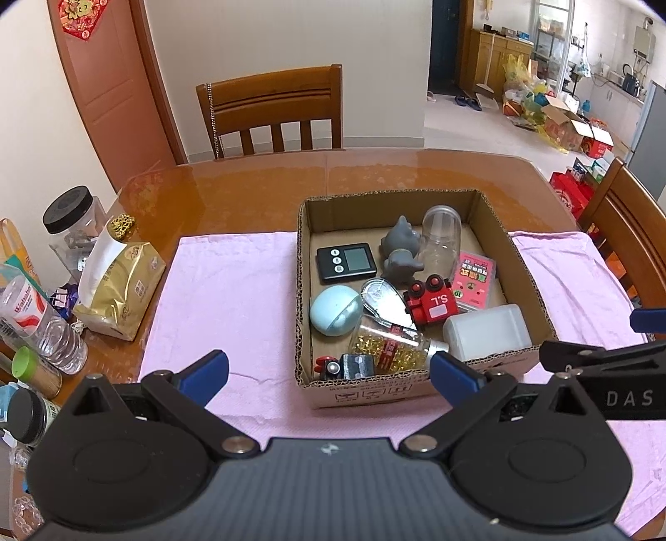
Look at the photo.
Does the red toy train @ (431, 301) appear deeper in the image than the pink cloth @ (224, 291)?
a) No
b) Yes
a
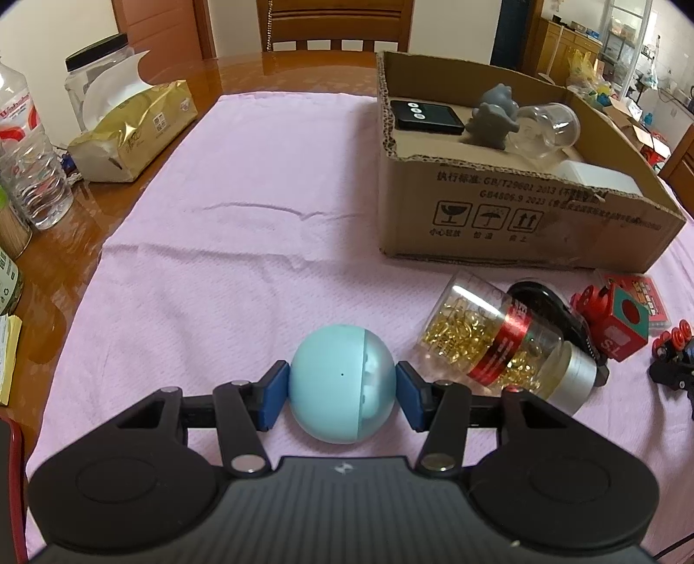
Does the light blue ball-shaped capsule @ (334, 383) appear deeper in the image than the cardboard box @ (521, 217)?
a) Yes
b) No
b
